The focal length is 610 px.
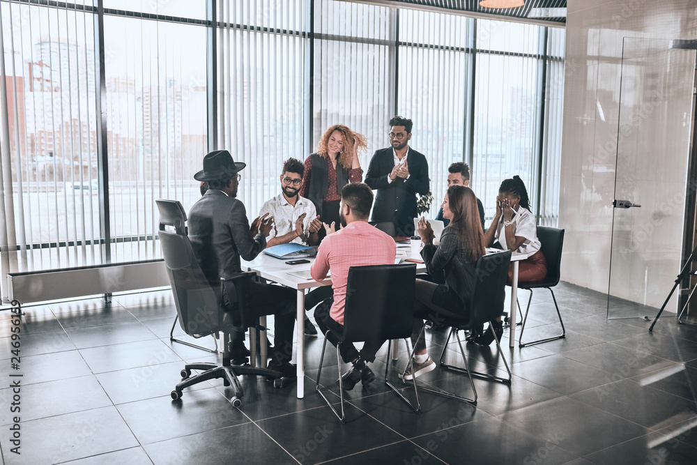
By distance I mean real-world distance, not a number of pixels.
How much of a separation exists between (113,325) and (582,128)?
5.55 m

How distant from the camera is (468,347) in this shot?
4.96 m

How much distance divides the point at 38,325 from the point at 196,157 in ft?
7.50

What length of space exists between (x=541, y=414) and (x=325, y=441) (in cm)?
134

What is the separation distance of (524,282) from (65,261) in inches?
173

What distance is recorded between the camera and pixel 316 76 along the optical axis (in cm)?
701

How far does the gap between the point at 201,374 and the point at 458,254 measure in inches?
70.7

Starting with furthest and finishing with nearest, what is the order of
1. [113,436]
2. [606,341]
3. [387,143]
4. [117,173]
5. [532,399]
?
1. [387,143]
2. [117,173]
3. [606,341]
4. [532,399]
5. [113,436]

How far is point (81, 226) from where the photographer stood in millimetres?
6051

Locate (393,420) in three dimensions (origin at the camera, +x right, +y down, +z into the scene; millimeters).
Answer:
(263, 1102, 3566)

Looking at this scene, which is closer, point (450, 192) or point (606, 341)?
point (450, 192)

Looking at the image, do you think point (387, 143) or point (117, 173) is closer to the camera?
point (117, 173)

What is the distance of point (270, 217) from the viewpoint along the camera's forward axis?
13.9 feet

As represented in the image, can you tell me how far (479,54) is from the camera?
26.4 ft

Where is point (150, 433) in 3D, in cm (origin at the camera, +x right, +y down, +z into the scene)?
(-109, 111, 335)

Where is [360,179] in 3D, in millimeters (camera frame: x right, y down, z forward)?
(114, -497, 5711)

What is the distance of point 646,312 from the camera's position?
6.00 meters

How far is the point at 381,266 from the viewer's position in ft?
11.1

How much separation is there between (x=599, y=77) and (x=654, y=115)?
3.73ft

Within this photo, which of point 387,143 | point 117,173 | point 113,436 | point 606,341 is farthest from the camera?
point 387,143

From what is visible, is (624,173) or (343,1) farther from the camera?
(343,1)

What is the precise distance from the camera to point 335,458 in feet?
10.2

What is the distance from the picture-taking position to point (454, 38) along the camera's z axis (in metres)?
7.86
